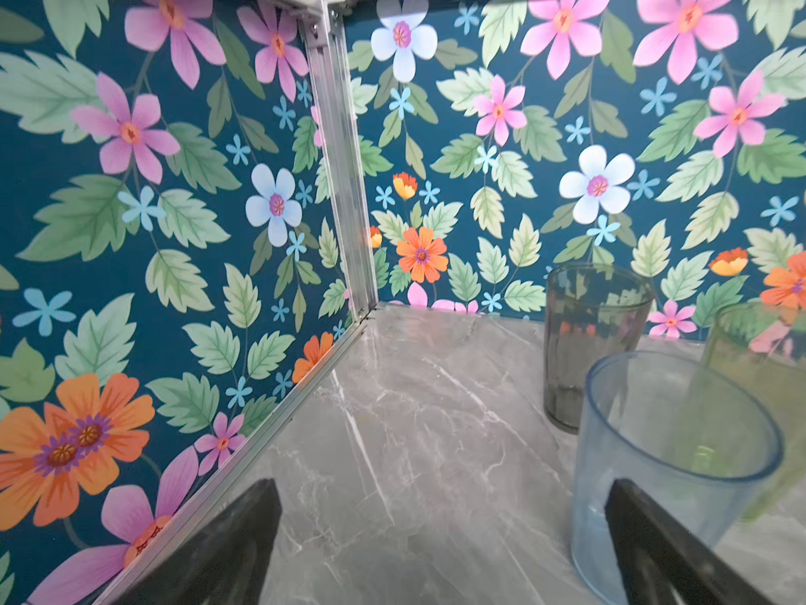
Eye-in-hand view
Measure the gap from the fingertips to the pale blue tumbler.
roughly 17.5 cm
